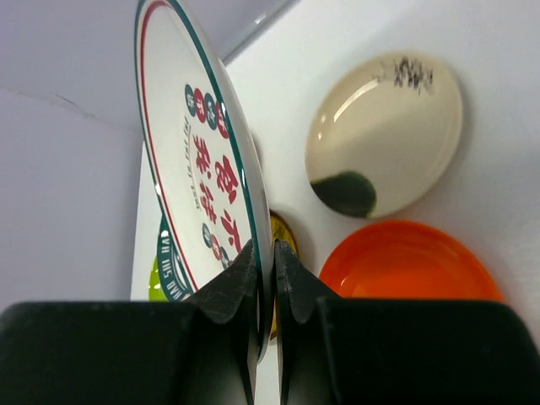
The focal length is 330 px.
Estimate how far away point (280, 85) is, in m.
0.426
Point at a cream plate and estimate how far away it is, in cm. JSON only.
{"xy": [385, 131], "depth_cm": 29.6}
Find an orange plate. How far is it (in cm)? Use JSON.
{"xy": [391, 259], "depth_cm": 26.8}
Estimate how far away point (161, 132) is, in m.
0.238
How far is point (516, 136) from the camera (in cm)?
22.3
